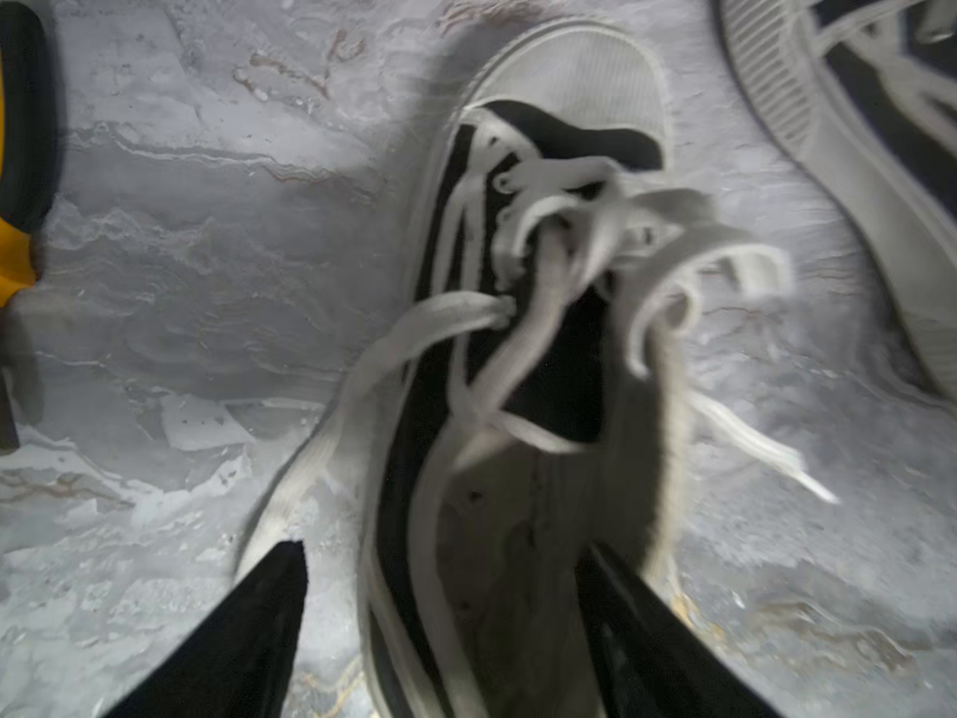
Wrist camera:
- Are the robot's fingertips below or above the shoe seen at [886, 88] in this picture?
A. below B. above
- A.
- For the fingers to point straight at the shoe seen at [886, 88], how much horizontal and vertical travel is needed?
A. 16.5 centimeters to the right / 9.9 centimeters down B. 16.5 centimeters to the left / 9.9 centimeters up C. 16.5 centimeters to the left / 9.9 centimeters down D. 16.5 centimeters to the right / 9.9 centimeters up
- D.
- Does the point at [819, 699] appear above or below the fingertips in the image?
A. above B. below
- B.
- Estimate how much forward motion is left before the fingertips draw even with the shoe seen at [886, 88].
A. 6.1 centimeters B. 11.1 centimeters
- B.
